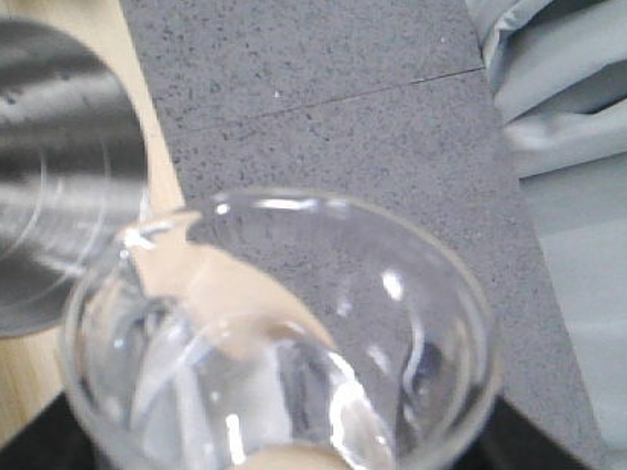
The photo places the surface at x=451, y=35 at a depth of 51.6 cm.
In the comparison between the surface at x=207, y=339 and the surface at x=369, y=58, the closer to the camera is the surface at x=207, y=339.
Measured in 3D, the distance from the surface at x=283, y=177 to the surface at x=451, y=35 is 21.5 cm.
The distance of the surface at x=207, y=339 from the surface at x=493, y=396 is about 3.9 cm.
Of the surface at x=41, y=266 and the surface at x=283, y=177, the one sitting further away is the surface at x=283, y=177.
The camera sees the surface at x=493, y=396 at a depth of 10.0 cm.
The camera is separated from the surface at x=396, y=329 by 11.0 cm.
